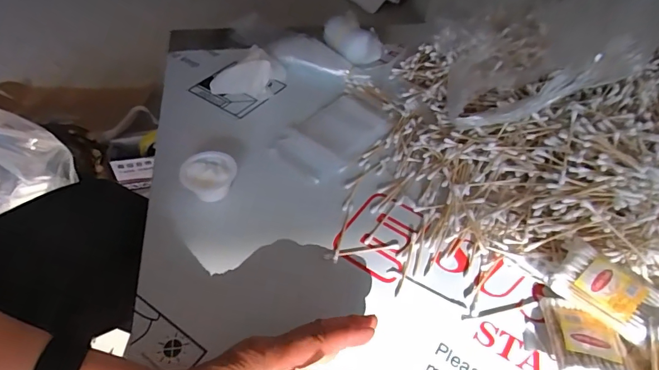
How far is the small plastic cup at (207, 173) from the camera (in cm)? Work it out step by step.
Edge pixels: (178, 174), (236, 174)
True span ~ 5.9 cm
Apparent span = 236 - 178 = 58 px
Focal length ~ 430 px
Depth = focal length * true span / apparent span = 430 * 5.9 / 58 = 43.7 cm
